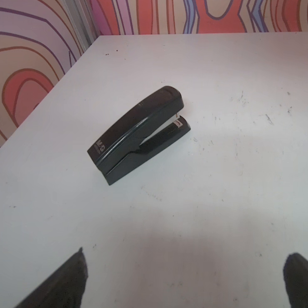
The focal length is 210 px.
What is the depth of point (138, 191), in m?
0.195
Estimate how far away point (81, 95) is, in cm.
30.0
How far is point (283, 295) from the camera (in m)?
0.136
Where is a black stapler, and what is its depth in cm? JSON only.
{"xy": [139, 133], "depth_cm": 19.2}
